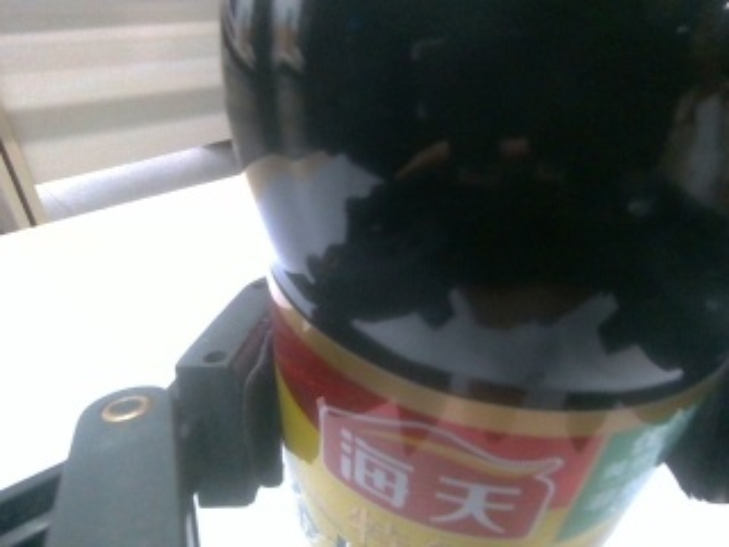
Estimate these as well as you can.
Input: I want the one farther from the camera, the spot at 92,178 or the spot at 361,245.
Output: The spot at 92,178.
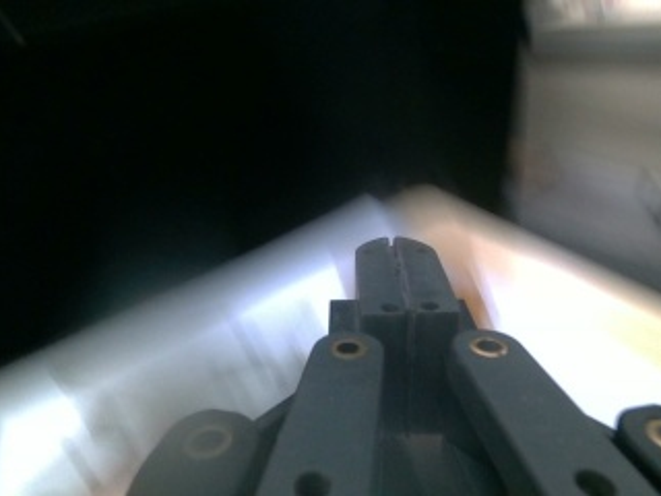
Input: I want the one farther from the camera, the spot at 562,381 or the spot at 540,288.
Output: The spot at 540,288.
